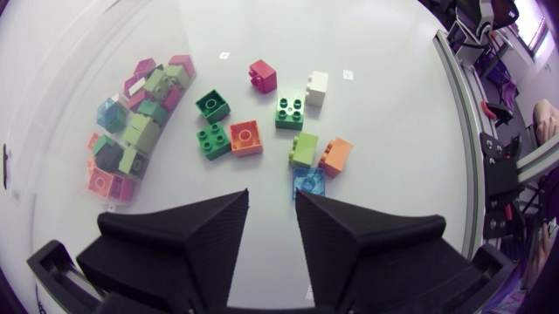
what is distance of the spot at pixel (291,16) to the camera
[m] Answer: about 0.333 m
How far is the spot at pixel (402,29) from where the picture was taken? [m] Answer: about 0.319 m
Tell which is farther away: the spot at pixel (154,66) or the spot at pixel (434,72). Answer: the spot at pixel (434,72)
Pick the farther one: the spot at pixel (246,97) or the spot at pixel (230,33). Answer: the spot at pixel (230,33)
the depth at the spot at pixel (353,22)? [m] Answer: about 0.322 m
